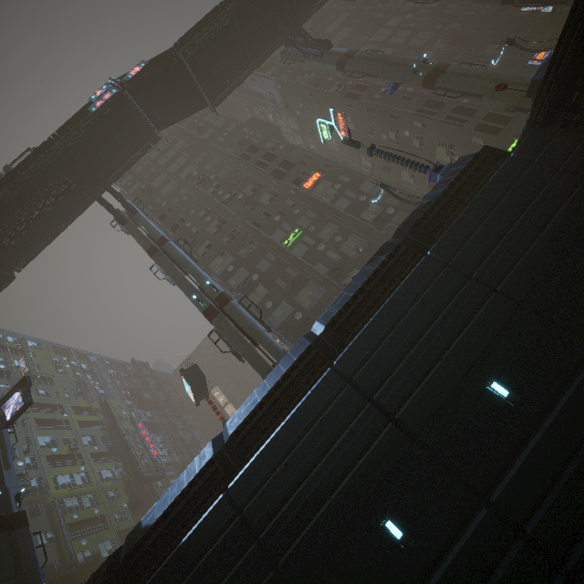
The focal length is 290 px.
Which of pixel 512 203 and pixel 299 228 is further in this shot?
pixel 299 228

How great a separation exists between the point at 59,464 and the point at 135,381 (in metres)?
28.8

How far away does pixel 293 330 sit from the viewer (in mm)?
23328

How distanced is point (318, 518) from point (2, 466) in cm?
2333

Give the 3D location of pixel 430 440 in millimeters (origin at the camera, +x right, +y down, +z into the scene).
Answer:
(4524, 4852, 9555)

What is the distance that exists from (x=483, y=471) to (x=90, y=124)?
115 ft

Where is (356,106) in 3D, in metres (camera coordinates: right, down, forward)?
(7.23, -20.87, 32.81)

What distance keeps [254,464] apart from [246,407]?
92.5 inches

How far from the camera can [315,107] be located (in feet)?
125

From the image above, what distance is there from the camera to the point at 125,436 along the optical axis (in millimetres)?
45812

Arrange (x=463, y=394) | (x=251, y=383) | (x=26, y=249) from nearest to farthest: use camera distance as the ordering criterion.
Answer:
(x=463, y=394) → (x=26, y=249) → (x=251, y=383)

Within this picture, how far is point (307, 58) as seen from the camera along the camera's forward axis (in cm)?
2942

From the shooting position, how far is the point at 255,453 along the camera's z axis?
37.0ft

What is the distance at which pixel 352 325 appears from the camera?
1252cm

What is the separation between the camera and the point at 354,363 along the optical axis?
11.1m

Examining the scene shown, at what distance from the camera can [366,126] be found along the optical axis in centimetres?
3412

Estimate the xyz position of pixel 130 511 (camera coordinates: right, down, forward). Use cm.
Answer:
(-2139, 2898, 3856)

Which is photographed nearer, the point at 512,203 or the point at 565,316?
the point at 565,316

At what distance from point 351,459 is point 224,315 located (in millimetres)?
12725

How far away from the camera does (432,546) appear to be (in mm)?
8477

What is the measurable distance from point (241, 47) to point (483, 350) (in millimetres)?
32603

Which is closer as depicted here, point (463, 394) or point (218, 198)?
point (463, 394)

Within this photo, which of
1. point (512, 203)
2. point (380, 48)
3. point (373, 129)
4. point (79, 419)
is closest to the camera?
point (512, 203)
